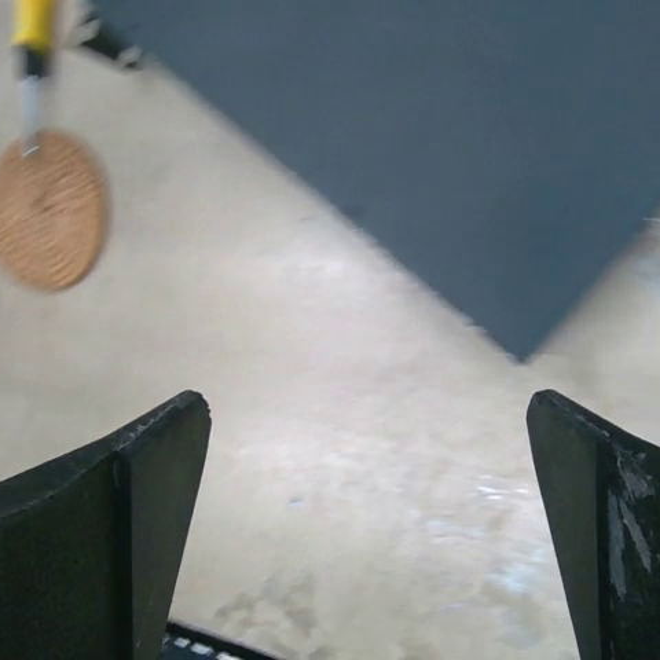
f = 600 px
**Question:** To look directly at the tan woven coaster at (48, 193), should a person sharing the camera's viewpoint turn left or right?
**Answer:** left

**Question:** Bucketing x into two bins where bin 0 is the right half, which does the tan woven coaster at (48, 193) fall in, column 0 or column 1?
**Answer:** column 1

